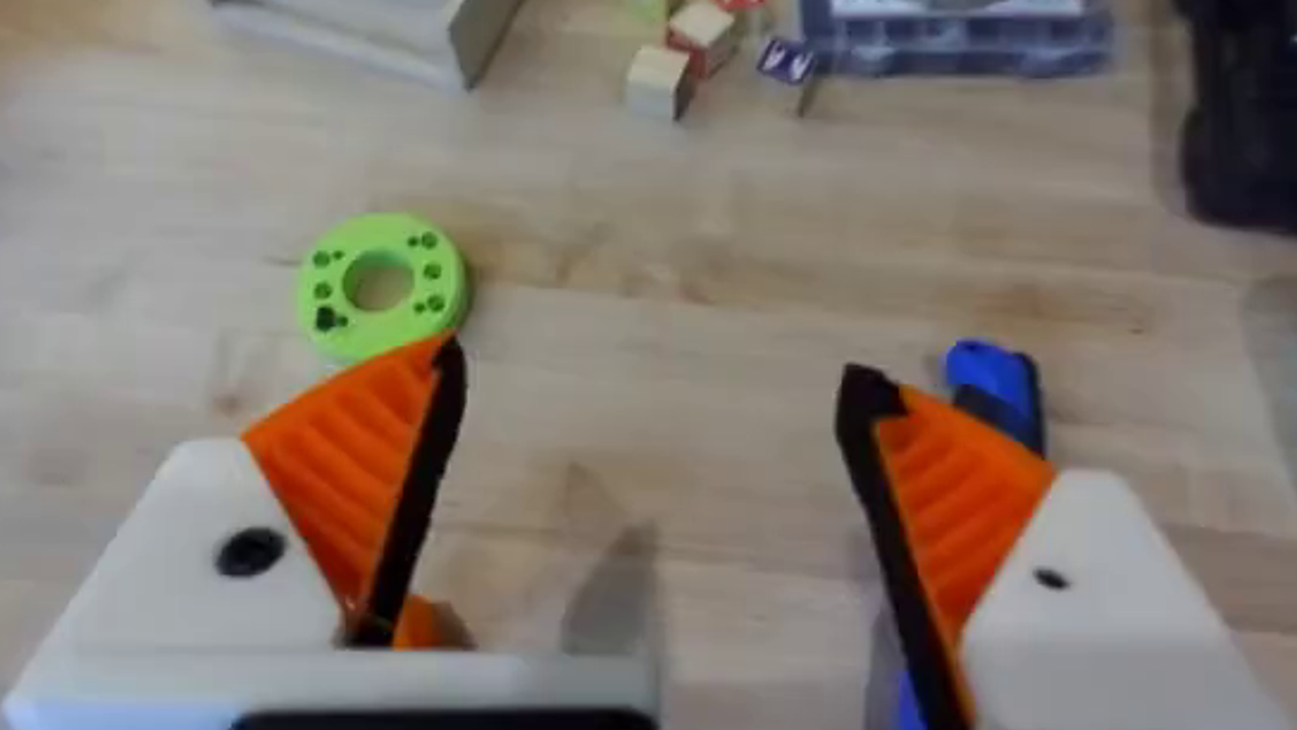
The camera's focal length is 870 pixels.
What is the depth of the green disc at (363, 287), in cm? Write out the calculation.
Physical span ≈ 8.6 cm
Edges: (299, 310), (458, 254)
Span in the image = √((458 - 299)² + (310 - 254)²) = 169 px
Depth = focal length × physical span / span in the image = 870 × 8.6 / 169 = 44.3 cm
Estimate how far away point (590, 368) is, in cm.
45.6
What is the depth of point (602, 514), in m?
0.425
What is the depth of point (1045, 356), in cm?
45.6
